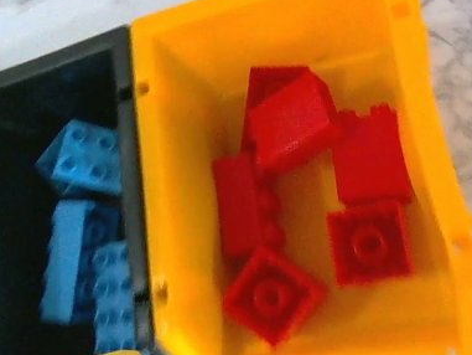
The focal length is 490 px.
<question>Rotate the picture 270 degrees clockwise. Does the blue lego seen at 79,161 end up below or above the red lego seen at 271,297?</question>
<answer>below</answer>
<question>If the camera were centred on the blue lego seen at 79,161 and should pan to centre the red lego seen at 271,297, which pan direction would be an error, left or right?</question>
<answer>left</answer>
